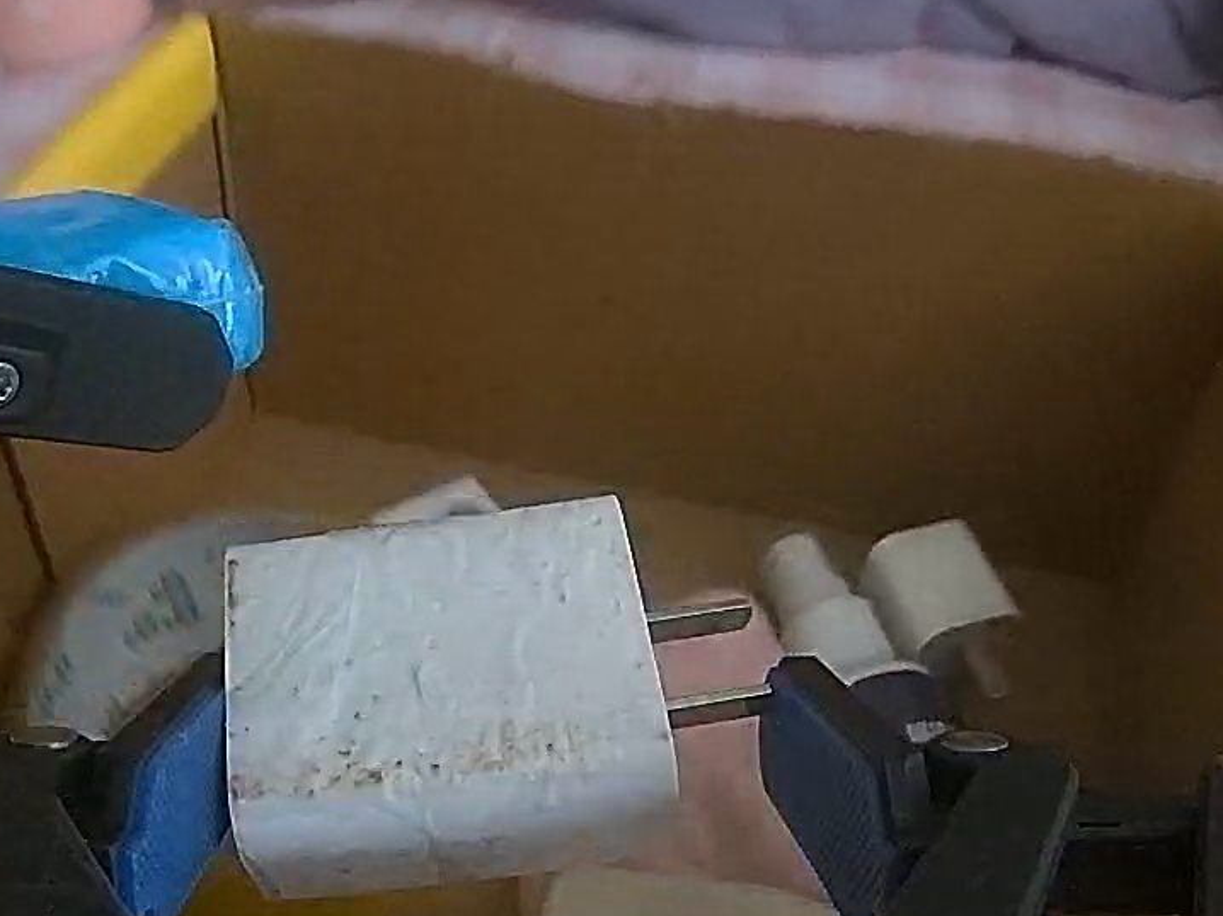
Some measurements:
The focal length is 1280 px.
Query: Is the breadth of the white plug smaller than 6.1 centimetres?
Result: Yes.
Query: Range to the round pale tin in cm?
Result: 23.6 centimetres.
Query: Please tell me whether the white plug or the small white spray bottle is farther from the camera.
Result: The small white spray bottle.
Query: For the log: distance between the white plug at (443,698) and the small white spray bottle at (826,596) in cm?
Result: 15.2 centimetres.
